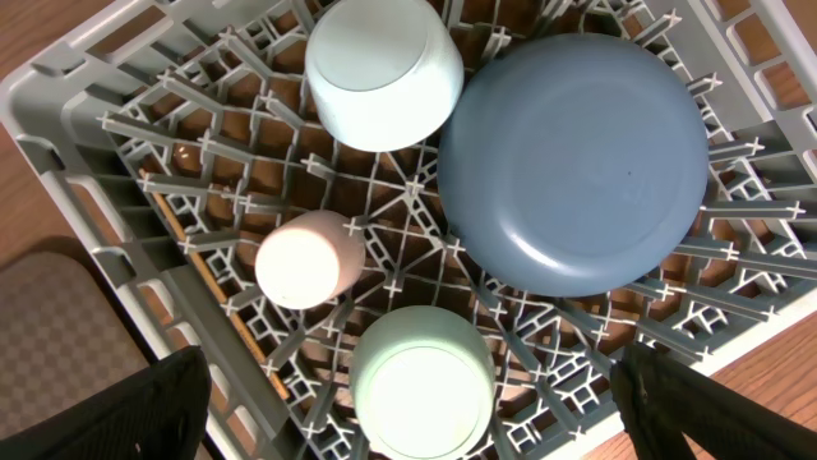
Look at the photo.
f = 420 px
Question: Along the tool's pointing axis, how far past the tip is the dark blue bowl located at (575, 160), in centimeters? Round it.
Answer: 20

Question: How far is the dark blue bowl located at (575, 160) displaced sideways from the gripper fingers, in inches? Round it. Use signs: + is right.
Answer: 4

